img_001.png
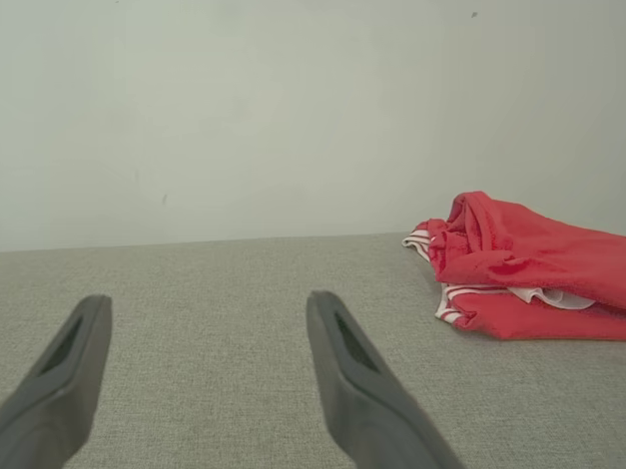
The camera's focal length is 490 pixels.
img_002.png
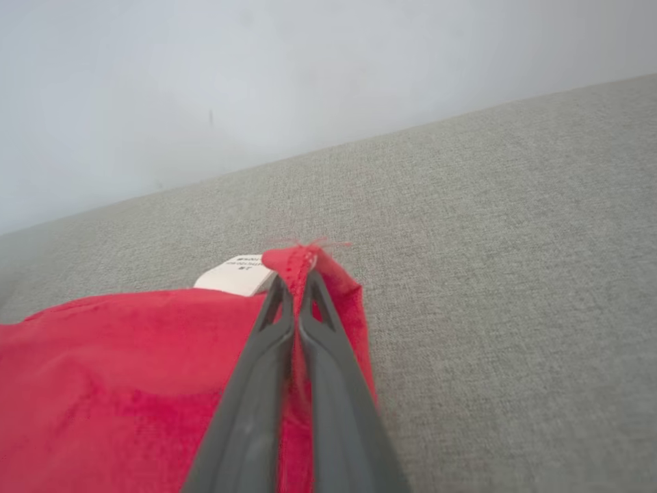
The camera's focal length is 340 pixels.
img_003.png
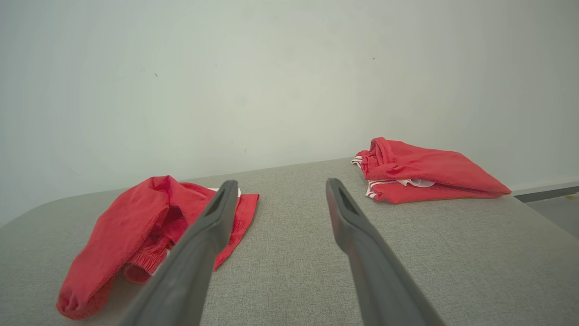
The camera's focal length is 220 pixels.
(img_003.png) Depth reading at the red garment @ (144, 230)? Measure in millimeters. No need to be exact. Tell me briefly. Somewhere near 238 mm.
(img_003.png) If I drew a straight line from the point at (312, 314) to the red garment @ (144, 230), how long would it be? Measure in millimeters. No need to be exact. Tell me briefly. Roughly 196 mm in a straight line.
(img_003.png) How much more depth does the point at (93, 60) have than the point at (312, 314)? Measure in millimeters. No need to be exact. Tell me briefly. The gap is 344 mm.
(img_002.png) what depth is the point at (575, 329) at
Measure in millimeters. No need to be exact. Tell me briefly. Looks like 149 mm.
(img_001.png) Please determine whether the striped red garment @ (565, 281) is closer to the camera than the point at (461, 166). yes
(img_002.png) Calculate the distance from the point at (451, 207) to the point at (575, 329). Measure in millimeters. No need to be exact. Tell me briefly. 96 mm
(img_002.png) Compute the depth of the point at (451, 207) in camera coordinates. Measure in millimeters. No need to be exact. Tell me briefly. It's about 218 mm away.
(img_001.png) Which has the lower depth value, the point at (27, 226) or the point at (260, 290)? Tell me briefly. Going with the point at (260, 290).
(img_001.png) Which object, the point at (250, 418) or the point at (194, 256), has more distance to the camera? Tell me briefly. That would be the point at (194, 256).
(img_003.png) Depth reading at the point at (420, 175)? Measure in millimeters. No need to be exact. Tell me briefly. 339 mm from the camera.
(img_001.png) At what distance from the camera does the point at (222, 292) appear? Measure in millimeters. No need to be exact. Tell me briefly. Roughly 395 mm from the viewpoint.
